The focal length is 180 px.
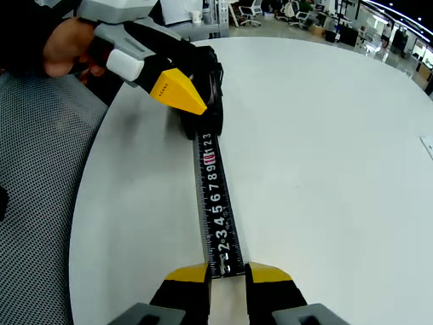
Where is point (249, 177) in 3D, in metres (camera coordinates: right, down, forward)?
(0.031, 0.014, 0.163)

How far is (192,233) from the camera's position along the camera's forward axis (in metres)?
0.137

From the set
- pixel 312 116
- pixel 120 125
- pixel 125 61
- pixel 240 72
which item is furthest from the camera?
pixel 240 72

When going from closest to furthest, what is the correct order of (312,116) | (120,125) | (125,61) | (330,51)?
(125,61), (312,116), (120,125), (330,51)

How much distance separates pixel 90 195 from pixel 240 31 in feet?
11.672

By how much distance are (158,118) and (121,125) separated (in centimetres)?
5.7

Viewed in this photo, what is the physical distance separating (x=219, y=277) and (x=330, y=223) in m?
0.104

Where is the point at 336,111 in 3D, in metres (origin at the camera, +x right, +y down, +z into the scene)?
(0.174, -0.078, 0.214)

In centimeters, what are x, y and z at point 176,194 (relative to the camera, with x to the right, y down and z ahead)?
(-3.7, 2.8, 15.9)

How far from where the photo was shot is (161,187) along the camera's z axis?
0.542ft

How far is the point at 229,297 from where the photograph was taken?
10.4cm

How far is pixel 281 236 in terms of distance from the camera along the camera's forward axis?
12.8 centimetres

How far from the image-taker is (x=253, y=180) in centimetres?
16.0

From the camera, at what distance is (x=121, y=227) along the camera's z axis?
0.144 meters

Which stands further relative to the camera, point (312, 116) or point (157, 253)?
point (312, 116)

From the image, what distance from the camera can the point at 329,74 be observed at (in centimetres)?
28.9

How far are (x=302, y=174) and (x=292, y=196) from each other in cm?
2.7

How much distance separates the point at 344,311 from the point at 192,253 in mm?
141

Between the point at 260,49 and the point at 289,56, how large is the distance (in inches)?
2.90

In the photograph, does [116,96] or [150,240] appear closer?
[150,240]

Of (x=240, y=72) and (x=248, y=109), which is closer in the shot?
(x=248, y=109)

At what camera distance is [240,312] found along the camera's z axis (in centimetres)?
9.6

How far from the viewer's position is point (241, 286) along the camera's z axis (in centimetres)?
10.8
